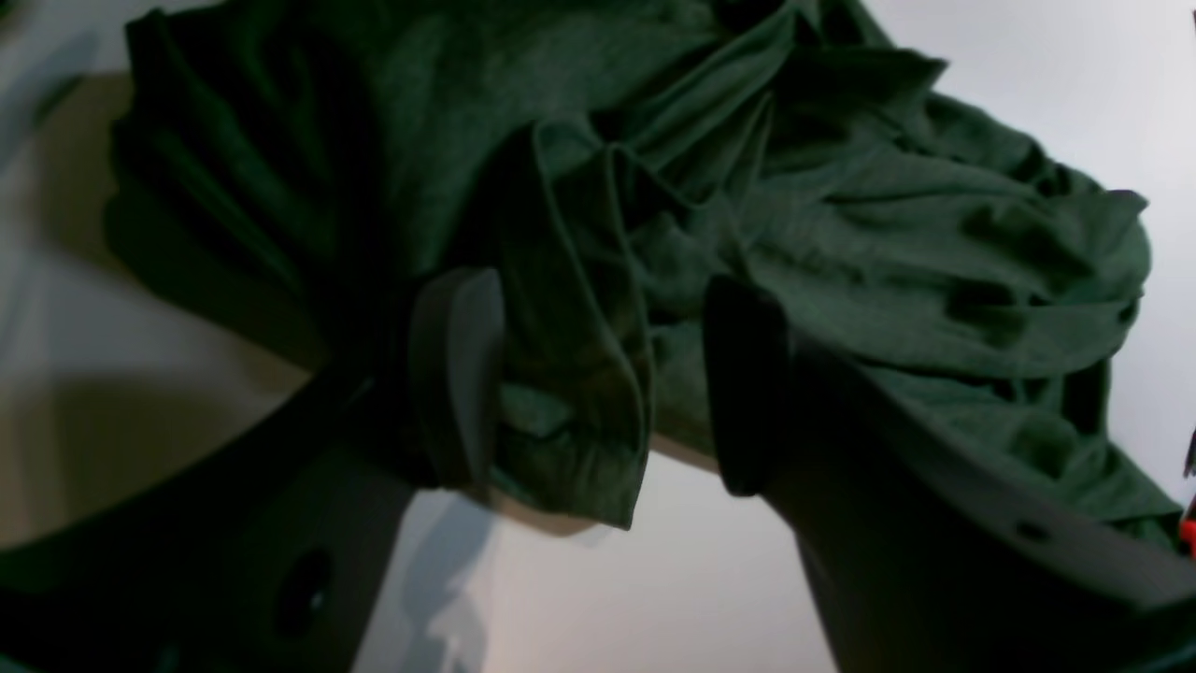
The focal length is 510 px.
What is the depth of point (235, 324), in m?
0.15
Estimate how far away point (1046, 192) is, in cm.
23.8
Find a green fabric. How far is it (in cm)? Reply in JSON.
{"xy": [617, 148], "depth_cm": 13.0}
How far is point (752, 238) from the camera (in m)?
0.18
